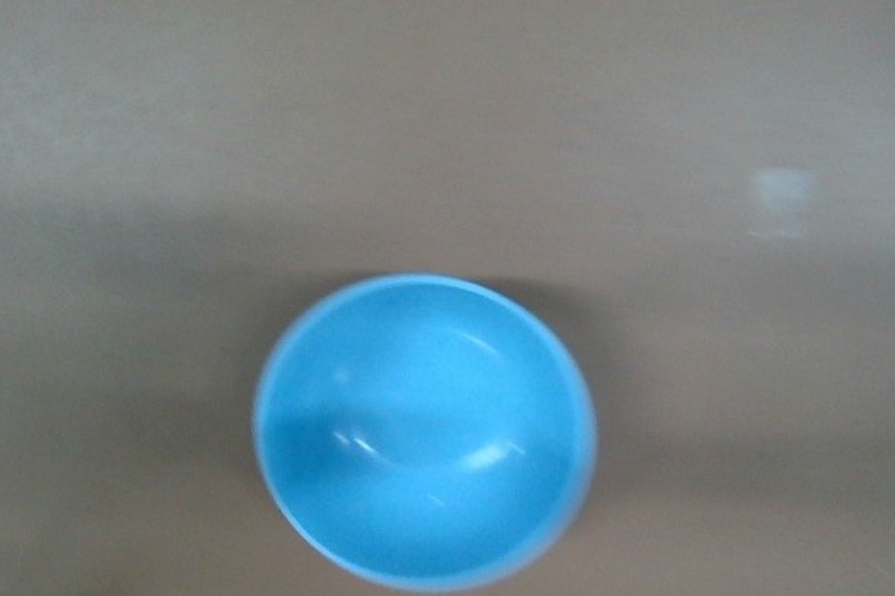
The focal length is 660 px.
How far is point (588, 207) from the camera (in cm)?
29.8
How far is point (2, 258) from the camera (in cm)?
30.5
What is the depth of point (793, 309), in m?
0.309
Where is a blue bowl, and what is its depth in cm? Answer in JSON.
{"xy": [424, 417], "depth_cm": 31.2}
